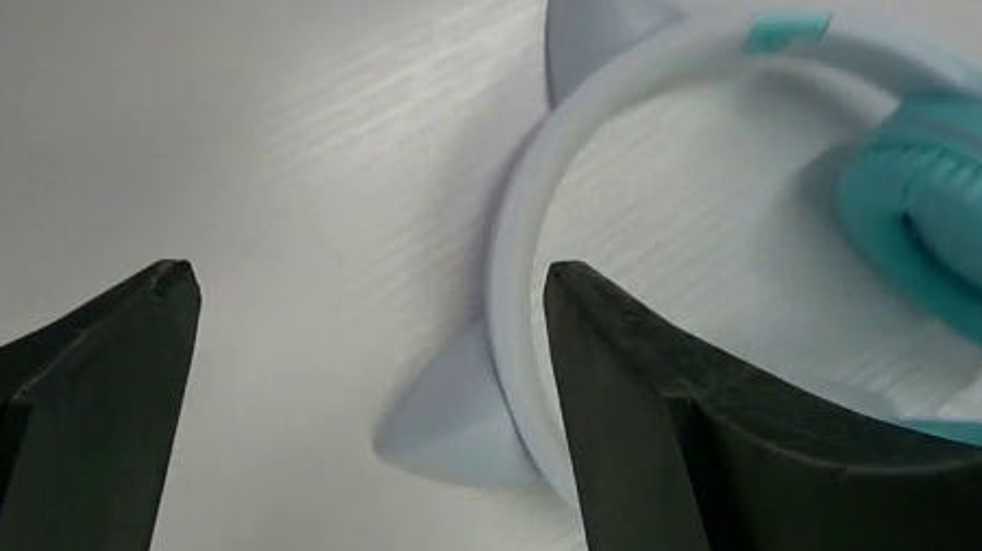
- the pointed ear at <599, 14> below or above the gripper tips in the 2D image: above
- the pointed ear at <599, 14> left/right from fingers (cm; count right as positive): 7.2
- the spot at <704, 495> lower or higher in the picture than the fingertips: lower
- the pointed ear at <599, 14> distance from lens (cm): 28.1
